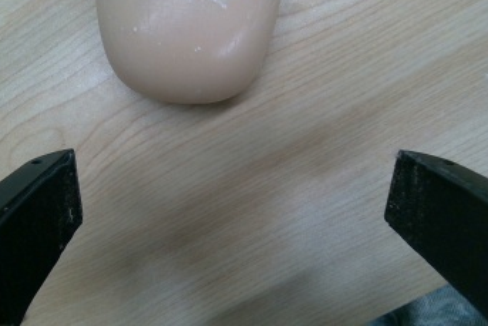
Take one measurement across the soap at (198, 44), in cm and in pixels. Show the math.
True span: about 5.1 cm
Edges: (104, 44), (269, 44)
Span in pixels = 269 - 104 = 165 px
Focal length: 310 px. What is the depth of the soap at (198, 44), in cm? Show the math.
Depth = focal length * true span / span in pixels = 310 * 5.1 / 165 = 9.6 cm
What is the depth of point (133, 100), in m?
0.116
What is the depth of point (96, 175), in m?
0.121
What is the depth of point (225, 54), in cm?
9.1
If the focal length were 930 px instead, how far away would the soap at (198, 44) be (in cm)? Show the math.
Depth = focal length * true span / span in pixels = 930 * 5.1 / 165 = 28.7 cm
